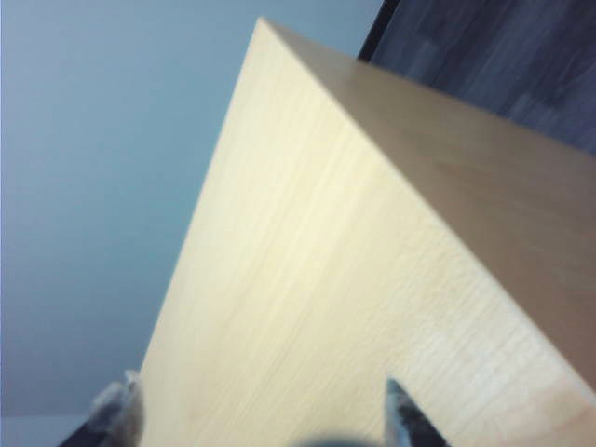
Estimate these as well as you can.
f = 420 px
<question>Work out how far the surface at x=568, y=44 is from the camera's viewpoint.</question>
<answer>Approximately 92.6 cm.</answer>
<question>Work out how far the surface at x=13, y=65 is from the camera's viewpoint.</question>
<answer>Approximately 114.5 cm.</answer>
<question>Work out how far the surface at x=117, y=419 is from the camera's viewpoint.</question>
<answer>Approximately 8.9 cm.</answer>
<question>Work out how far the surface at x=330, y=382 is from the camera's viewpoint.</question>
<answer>Approximately 18.1 cm.</answer>
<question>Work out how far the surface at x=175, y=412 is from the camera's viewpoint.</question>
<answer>Approximately 38.6 cm.</answer>
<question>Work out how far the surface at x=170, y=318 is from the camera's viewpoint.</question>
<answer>Approximately 46.4 cm.</answer>
